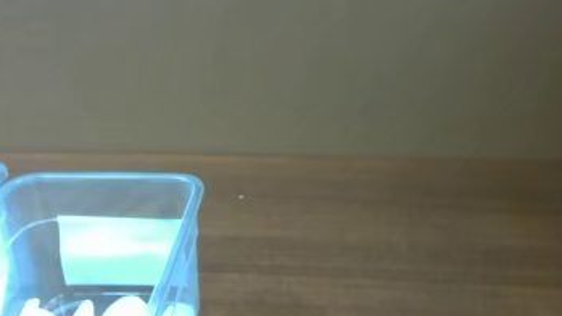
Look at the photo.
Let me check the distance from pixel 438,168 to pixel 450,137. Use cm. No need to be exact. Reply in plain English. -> Somewhere around 4 cm.
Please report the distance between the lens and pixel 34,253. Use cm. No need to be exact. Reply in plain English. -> Pixel 34,253 sits about 38 cm away.
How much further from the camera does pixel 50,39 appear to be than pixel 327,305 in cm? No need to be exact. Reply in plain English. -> Pixel 50,39 is 21 cm farther back.
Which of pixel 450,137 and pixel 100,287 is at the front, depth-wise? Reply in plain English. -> Pixel 100,287 is closest.
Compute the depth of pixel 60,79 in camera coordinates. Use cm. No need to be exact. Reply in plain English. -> About 62 cm from the camera.
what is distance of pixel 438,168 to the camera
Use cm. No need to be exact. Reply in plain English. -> Pixel 438,168 sits about 60 cm away.
